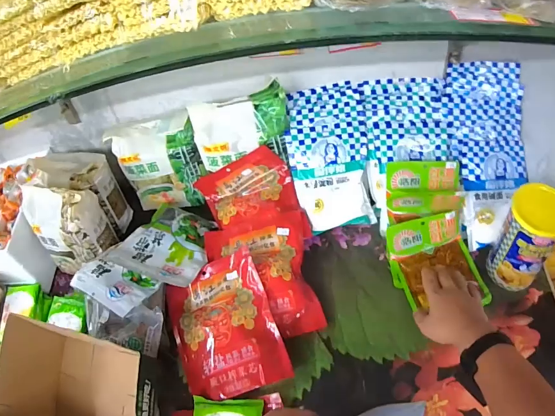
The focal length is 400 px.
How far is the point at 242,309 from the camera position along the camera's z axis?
25.43 inches

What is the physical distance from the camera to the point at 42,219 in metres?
0.715

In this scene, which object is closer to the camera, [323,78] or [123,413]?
[123,413]

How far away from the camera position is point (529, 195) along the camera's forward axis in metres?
0.500

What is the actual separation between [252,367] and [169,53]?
460mm

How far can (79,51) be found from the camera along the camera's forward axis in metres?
0.416

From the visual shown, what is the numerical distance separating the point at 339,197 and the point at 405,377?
360 millimetres

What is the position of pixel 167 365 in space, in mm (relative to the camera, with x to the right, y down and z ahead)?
(-209, 270, 645)

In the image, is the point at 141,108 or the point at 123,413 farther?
the point at 141,108

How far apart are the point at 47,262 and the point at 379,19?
83.0 cm

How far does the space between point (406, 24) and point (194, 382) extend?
60.2cm

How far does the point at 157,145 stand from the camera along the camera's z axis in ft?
2.530

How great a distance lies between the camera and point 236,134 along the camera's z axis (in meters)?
0.756

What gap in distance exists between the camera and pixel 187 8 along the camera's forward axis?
0.364 m

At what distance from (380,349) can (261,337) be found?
0.196 meters

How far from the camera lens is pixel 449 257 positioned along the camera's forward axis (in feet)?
2.206

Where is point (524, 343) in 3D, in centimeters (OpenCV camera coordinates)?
(41.0, 23.8, 54.9)

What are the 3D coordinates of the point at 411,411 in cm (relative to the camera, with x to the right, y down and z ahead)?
(19.2, 32.1, 53.3)

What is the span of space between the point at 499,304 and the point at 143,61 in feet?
2.202

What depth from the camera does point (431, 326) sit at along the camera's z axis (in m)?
0.511
